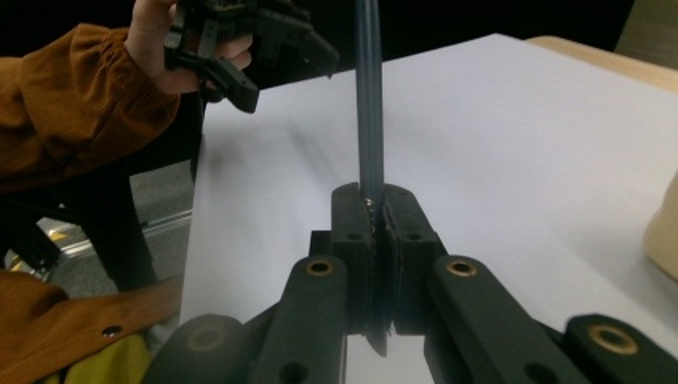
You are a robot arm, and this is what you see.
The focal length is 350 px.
Say the depth of the spot at pixel (239, 140).
=> 42.2 cm
Pick the farther one: the dark handle near (368, 96) or the spot at pixel (445, 237).
=> the spot at pixel (445, 237)
Give the depth of the spot at pixel (611, 293) relative to the camera.
=> 20.0 cm
What is the distance between the camera and the spot at pixel (111, 64)?
=> 30.5 cm
